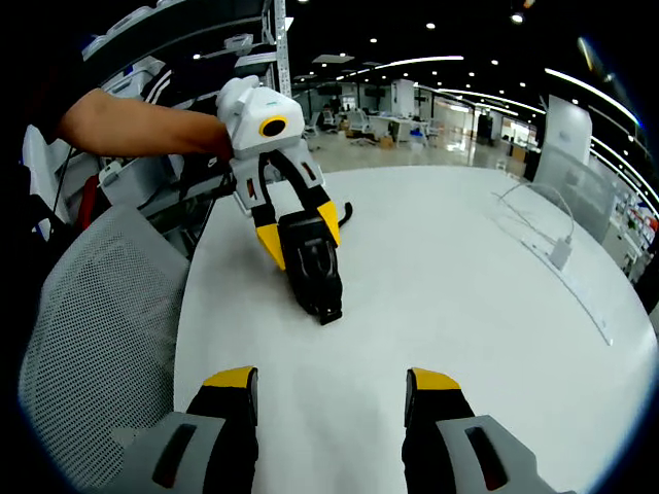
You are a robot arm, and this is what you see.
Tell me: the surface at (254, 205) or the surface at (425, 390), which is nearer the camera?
the surface at (425, 390)
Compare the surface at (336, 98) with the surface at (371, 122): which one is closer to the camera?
the surface at (371, 122)
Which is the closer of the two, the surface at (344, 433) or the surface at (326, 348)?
the surface at (344, 433)
